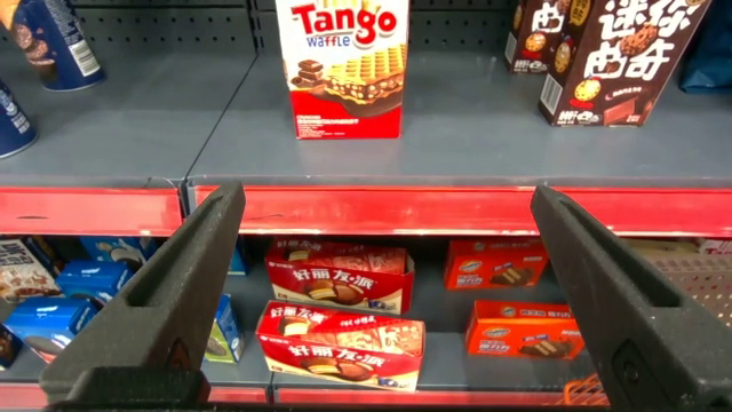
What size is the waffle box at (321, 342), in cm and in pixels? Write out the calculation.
True size ≈ 23.2 cm
Opposite edges: (256, 333), (421, 358)
Apparent size = sqrt((421 - 256)^2 + (358 - 333)^2) = 167 px
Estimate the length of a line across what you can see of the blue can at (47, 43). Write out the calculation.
True size ≈ 5.9 cm
Opposite edges: (27, 54), (79, 28)
Apparent size = sqrt((79 - 27)^2 + (54 - 28)^2) = 58 px
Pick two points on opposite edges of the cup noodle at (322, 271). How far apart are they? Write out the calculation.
True size ≈ 24.6 cm
Opposite edges: (267, 265), (413, 283)
Apparent size = sqrt((413 - 267)^2 + (283 - 265)^2) = 147 px
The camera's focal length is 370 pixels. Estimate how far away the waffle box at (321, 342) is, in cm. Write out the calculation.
Distance = focal length * true size / apparent size = 370 * 23.2 / 167 = 51.4 cm
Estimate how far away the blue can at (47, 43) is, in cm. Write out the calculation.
Distance = focal length * true size / apparent size = 370 * 5.9 / 58 = 37.6 cm
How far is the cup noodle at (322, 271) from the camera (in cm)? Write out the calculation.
Distance = focal length * true size / apparent size = 370 * 24.6 / 147 = 61.9 cm
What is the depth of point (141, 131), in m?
0.366
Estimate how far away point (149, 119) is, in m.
0.382
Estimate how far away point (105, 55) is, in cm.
50.1
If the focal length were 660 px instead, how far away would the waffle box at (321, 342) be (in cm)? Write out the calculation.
Distance = focal length * true size / apparent size = 660 * 23.2 / 167 = 91.7 cm
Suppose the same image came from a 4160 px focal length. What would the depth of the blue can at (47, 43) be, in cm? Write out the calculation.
Distance = focal length * true size / apparent size = 4160 * 5.9 / 58 = 423.2 cm
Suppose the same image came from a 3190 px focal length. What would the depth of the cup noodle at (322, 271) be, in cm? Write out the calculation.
Distance = focal length * true size / apparent size = 3190 * 24.6 / 147 = 533.8 cm
